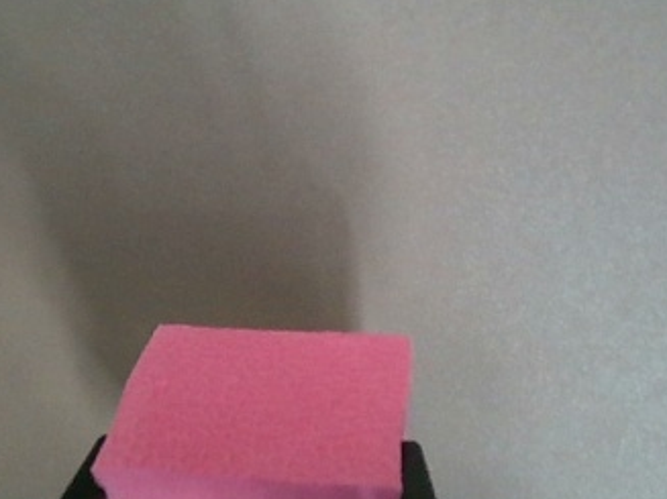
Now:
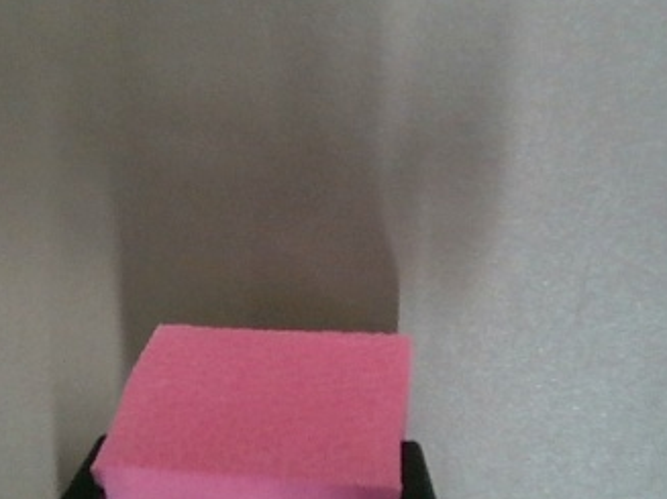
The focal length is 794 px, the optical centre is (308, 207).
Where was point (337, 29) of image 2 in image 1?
[31, 318]
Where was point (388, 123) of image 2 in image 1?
[99, 372]
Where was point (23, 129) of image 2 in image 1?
out of view
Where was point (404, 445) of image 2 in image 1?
on the gripper
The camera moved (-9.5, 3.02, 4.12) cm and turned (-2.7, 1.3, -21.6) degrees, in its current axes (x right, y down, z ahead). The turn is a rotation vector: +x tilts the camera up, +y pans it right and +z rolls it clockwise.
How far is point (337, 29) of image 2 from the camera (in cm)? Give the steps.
In image 1: (31, 318)
Lens distortion: small
Without the rotation = (31, 318) rotated by (2.7, -1.3, 21.6) degrees = (-3, 168)
Disparity in x = -3 - 337 = -340 px
Pixels from centre = -3 - 308 = -311 px
Depth = (focal length * move right - pixels from centre * move ahead) / disparity = (794 * (-9.5) - (-311) * 4.12) / (-340) = (-7543 - (-1281.32)) / (-340) = -6261.68 / (-340) = 18.4 cm
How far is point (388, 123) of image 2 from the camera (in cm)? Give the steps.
In image 1: (99, 372)
Lens distortion: small
Without the rotation = (99, 372) rotated by (2.7, -1.3, 21.6) degrees = (42, 244)
Disparity in x = 42 - 388 = -346 px
Pixels from centre = 42 - 308 = -266 px
Depth = (focal length * move right - pixels from centre * move ahead) / disparity = (794 * (-9.5) - (-266) * 4.12) / (-346) = (-7543 - (-1095.92)) / (-346) = -6447.08 / (-346) = 18.6 cm
